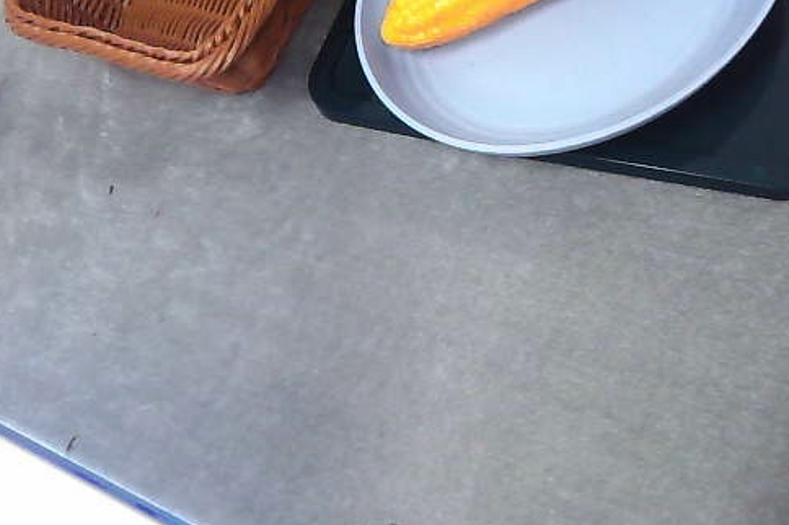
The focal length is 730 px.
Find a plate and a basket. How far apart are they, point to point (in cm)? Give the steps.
Plate: at (594, 61), depth ≈ 34.9 cm
Basket: at (217, 36), depth ≈ 36.9 cm
Difference across the image ≈ 18.3 cm
Depth difference = 36.9 - 34.9 = 2.0 cm
Straight-line distance = √(difference across the image² + depth difference²) = √(18.3² + 2.0²) = 18.4 cm
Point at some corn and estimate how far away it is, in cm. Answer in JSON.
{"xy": [427, 15], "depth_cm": 35.9}
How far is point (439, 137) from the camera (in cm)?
34.6
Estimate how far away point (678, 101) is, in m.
0.302
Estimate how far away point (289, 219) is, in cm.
39.1
